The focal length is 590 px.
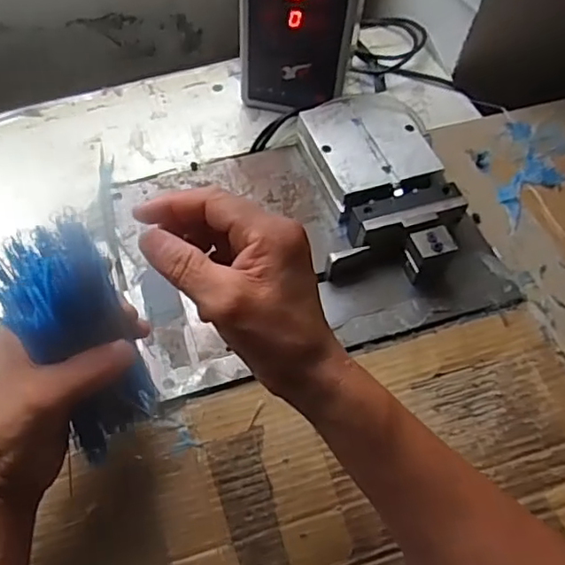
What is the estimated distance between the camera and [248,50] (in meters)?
0.586

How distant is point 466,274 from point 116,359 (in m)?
0.315

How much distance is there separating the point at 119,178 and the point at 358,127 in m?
0.239

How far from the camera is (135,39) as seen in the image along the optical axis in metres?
0.737

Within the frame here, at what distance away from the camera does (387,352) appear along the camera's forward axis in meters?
0.488

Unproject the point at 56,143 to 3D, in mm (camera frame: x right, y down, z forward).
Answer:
(-244, -151, 607)

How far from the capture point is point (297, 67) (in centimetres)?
59.4

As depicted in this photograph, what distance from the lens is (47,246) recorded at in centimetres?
32.4

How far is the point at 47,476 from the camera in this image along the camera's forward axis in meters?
0.358

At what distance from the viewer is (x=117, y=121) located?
627mm

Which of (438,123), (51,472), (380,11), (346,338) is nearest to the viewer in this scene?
(51,472)

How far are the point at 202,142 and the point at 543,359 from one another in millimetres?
376

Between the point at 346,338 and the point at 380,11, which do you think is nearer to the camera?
the point at 346,338

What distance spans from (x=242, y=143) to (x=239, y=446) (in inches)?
12.73

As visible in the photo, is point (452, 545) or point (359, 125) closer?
point (452, 545)

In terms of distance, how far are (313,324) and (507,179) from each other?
0.363 metres

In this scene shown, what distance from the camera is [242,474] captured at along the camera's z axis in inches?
16.90

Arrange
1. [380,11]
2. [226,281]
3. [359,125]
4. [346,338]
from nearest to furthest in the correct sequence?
[226,281], [346,338], [359,125], [380,11]

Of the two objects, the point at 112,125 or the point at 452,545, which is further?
the point at 112,125

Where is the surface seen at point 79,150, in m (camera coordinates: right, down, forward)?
(-0.216, -0.141, 0.602)

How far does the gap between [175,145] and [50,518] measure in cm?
38.0

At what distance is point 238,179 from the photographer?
571mm

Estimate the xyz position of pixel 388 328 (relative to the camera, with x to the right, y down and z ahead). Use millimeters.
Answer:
(84, 37, 496)
